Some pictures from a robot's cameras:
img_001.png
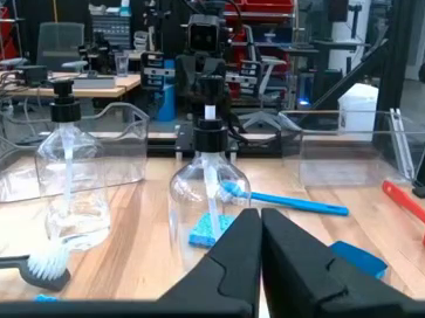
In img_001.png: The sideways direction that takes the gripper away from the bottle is right.
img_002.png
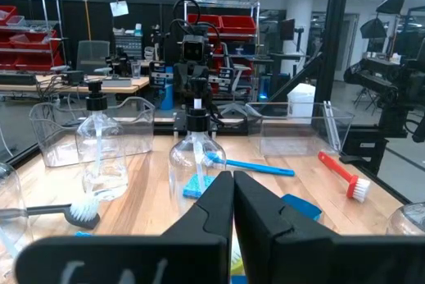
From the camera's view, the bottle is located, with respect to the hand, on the left.
